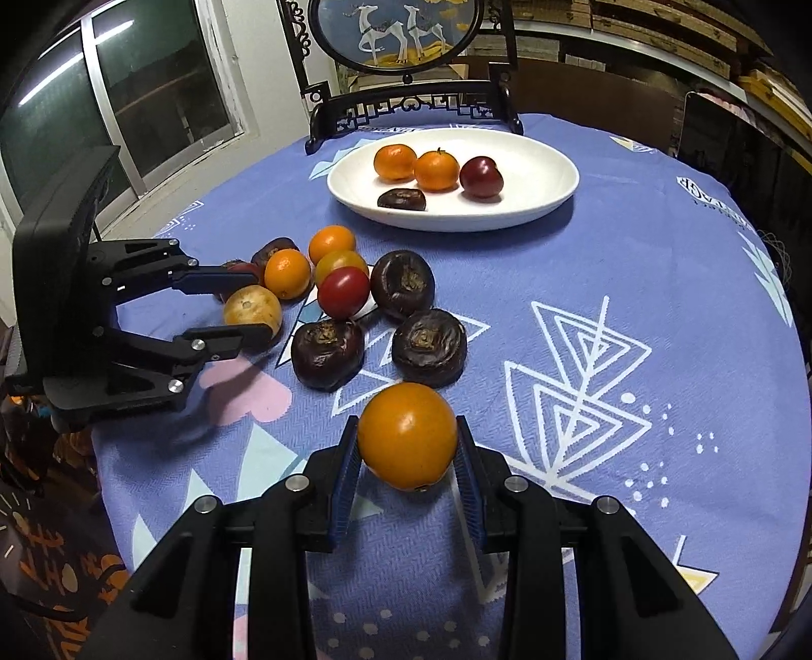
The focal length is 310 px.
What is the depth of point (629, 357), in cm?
15.4
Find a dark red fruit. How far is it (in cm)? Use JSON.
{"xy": [480, 177], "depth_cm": 23.7}
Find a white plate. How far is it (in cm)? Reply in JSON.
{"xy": [539, 177], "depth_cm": 27.9}
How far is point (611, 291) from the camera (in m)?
0.186
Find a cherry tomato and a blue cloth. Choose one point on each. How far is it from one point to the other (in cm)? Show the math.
Cherry tomato: at (345, 290), depth ≈ 16.6 cm
Blue cloth: at (635, 365), depth ≈ 15.0 cm
Offset across the image ≈ 17.4 cm
Depth offset = 16.6 − 15.0 = 1.6 cm
Straight-line distance = √(offset across the image² + depth offset²) = √(17.4² + 1.6²) = 17.5 cm
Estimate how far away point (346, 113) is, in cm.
47.5
